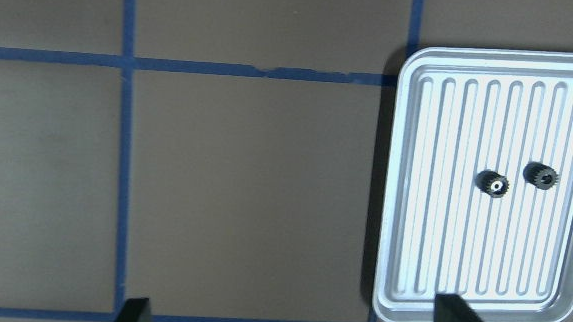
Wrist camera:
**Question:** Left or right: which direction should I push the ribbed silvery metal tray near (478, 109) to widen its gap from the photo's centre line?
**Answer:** right

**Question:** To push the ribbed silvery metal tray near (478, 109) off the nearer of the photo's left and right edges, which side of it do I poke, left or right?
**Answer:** left

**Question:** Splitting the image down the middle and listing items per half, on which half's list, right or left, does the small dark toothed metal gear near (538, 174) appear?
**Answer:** right

